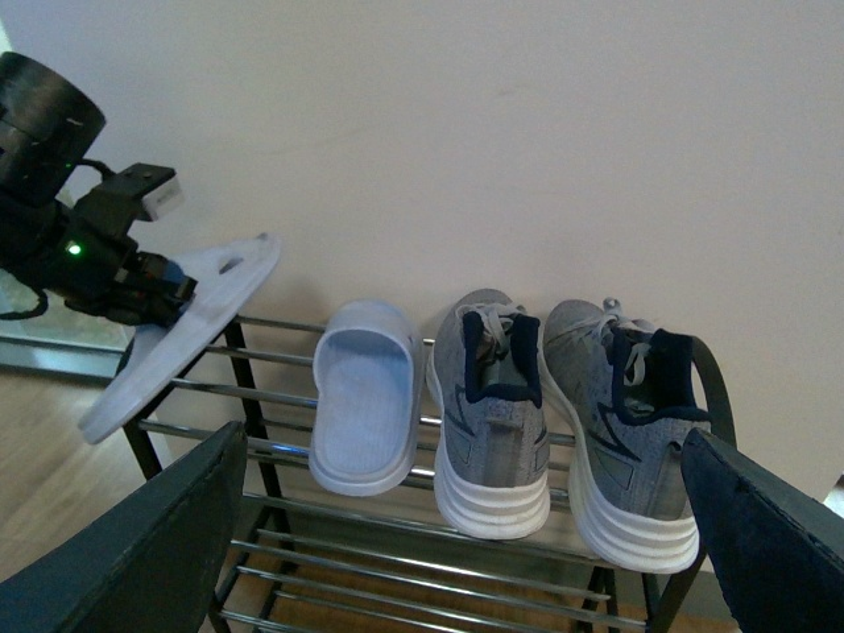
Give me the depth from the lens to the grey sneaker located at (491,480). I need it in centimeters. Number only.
33.8
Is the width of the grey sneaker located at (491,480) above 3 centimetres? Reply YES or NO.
YES.
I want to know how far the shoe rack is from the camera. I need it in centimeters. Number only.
81.6
